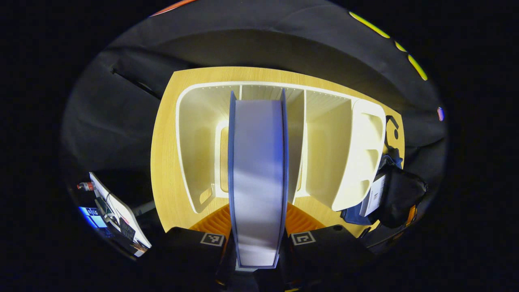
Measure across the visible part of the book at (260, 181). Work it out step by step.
Actual size ≈ 4.5 cm
Endpoints: (228, 181), (288, 181)
Apparent size = 288 - 228 = 60 px
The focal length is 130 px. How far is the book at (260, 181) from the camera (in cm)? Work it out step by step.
Distance from the camera = focal length * actual size / apparent size = 130 * 4.5 / 60 = 9.8 cm
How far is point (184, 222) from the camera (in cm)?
27.7
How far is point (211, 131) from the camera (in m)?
0.262
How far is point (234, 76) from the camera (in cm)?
30.2
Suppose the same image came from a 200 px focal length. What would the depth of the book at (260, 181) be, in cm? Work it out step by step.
Distance from the camera = focal length * actual size / apparent size = 200 * 4.5 / 60 = 15.0 cm
